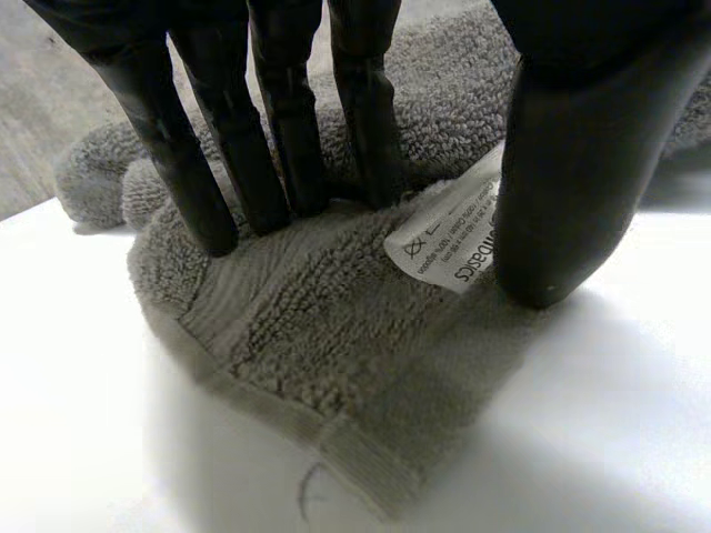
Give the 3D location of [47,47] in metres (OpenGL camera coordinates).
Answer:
(-0.347, 0.251, -0.486)

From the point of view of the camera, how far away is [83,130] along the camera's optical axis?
52.3 centimetres

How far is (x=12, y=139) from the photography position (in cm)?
48.0

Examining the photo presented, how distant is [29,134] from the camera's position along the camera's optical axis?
489 millimetres

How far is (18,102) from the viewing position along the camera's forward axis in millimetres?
478

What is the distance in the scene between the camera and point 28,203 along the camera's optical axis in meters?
0.500

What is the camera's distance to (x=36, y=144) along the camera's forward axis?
49.5cm

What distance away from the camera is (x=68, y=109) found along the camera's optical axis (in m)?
0.510

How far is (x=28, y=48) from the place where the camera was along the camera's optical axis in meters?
0.475

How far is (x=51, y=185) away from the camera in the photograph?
512mm
